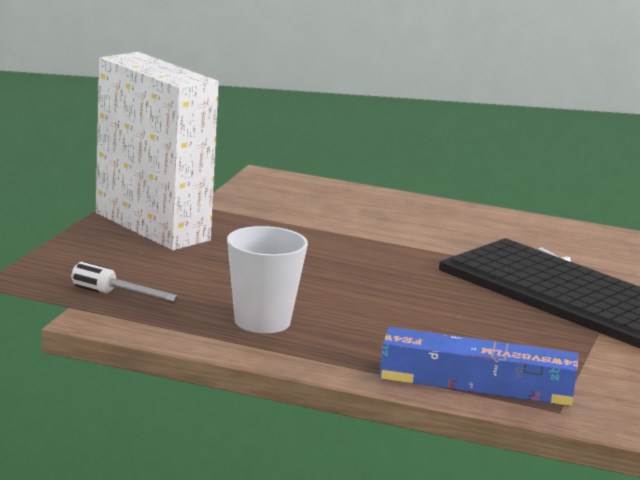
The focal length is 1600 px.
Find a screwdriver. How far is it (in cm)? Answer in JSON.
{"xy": [108, 281], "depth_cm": 177.5}
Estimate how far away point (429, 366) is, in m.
1.616
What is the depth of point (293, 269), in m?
1.694
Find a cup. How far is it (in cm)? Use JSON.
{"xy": [265, 276], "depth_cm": 168.3}
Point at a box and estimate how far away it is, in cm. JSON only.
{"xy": [479, 366], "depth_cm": 160.6}
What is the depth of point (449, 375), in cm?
161.6
